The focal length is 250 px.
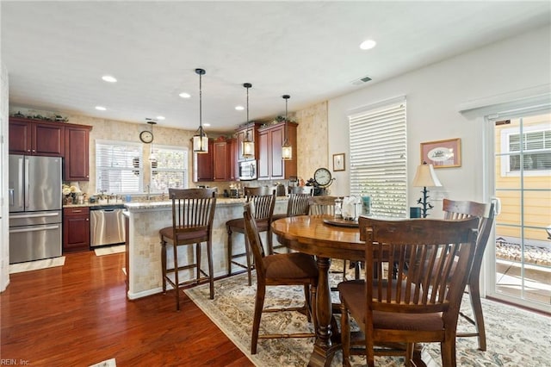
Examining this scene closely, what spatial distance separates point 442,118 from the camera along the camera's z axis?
3.04 m

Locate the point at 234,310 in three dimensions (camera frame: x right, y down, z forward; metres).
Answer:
(-0.40, 1.23, 2.41)

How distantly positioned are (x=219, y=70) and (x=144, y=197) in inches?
161

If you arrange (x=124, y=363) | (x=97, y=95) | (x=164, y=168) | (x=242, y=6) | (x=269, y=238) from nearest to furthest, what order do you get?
1. (x=124, y=363)
2. (x=242, y=6)
3. (x=269, y=238)
4. (x=97, y=95)
5. (x=164, y=168)

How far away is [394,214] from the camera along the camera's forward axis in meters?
3.56

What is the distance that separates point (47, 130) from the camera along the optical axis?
14.9 ft

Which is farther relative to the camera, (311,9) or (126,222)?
(126,222)

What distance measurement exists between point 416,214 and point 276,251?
2097mm

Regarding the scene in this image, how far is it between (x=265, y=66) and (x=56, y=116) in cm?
438

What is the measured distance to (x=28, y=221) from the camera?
411cm

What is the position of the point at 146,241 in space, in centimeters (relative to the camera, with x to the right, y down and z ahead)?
(-143, 65, 278)

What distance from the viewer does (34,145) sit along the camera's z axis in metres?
4.39

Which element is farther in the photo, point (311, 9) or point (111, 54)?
point (111, 54)

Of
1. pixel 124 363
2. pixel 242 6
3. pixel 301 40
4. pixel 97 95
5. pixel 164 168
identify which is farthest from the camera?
pixel 164 168

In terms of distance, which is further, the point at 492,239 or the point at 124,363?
the point at 492,239

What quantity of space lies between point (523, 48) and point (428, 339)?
2.98m

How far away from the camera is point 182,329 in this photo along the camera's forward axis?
7.00 ft

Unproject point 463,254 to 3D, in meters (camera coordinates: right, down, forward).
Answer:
(0.88, 0.33, 1.16)

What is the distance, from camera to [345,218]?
2180 mm

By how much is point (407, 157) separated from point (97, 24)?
3.75m

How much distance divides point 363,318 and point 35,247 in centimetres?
529

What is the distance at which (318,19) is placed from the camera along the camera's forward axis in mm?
2217

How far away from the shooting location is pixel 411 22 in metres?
2.28
